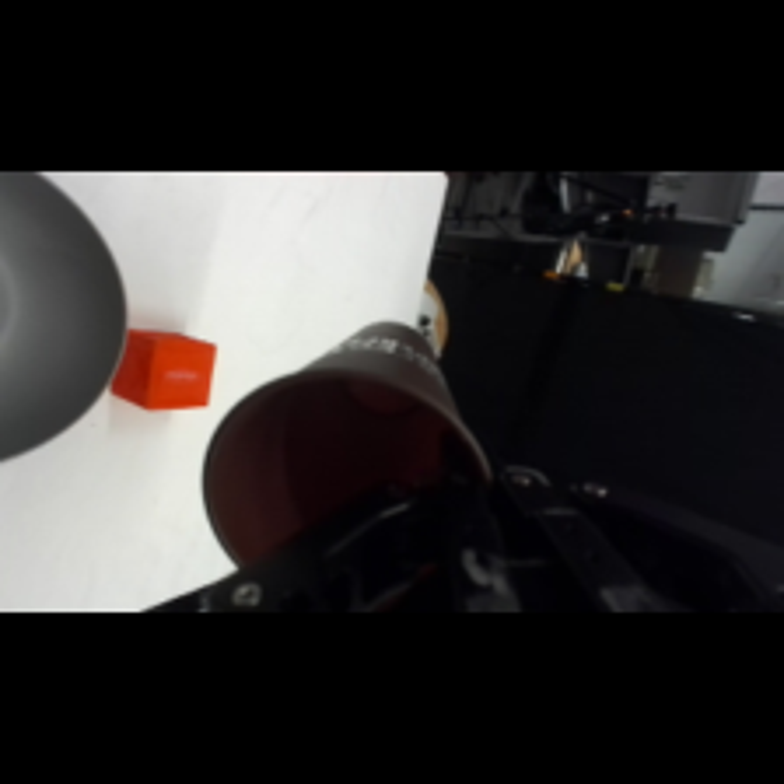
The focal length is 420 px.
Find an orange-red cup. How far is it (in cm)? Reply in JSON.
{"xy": [162, 369], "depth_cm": 33.0}
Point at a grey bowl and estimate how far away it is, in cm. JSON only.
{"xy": [40, 316], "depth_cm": 28.1}
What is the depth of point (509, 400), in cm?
128.7
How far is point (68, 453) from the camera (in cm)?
33.4
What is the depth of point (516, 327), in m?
1.30
